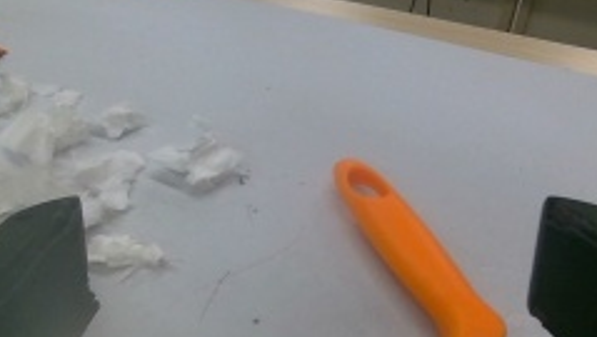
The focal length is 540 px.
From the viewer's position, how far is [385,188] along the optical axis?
0.807ft

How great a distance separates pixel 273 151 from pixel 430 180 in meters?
0.082

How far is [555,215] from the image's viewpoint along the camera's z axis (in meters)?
0.093

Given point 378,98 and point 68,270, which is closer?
point 68,270

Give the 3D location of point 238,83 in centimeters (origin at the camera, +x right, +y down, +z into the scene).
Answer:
(-3.9, -5.5, 35.1)

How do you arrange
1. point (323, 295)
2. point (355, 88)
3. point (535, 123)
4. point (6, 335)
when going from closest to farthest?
point (6, 335)
point (323, 295)
point (535, 123)
point (355, 88)

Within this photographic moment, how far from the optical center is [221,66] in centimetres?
37.2

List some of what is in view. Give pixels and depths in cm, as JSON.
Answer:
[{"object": "brush", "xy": [438, 300], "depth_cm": 19.8}]

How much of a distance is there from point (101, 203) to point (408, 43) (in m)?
0.267

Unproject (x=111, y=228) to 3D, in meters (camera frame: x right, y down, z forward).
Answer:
(-0.083, 0.027, 0.235)

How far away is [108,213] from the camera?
242mm

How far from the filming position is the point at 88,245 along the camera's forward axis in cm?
21.6

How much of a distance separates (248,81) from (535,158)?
17.7cm

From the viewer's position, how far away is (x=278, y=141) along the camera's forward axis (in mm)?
298

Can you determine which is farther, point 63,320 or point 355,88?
point 355,88

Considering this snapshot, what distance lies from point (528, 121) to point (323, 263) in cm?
17.5

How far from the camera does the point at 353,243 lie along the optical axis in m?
0.235

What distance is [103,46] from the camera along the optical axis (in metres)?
0.391
